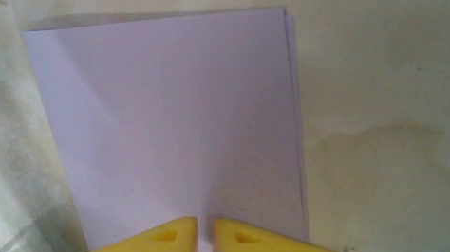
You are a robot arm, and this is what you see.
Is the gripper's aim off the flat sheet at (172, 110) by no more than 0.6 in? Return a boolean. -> False
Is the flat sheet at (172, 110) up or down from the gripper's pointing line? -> Up.
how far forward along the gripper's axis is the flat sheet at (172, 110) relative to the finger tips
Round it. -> Roughly 1 cm.
